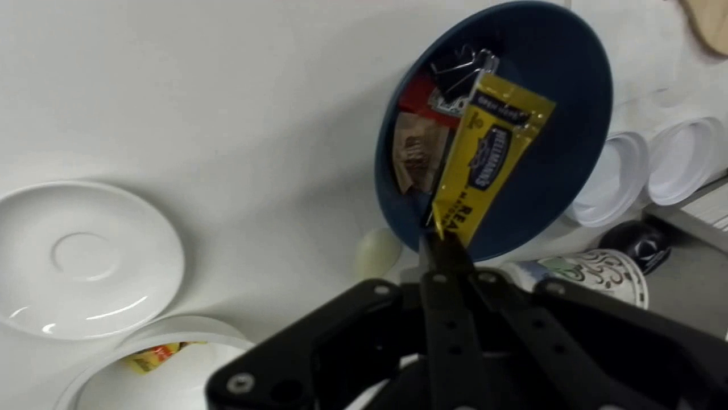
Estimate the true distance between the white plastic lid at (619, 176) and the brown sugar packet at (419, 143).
228 millimetres
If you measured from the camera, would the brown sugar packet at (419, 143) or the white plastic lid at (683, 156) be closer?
the brown sugar packet
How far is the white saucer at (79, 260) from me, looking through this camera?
282 millimetres
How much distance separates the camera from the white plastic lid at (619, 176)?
407 millimetres
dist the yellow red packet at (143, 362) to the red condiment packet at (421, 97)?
290 millimetres
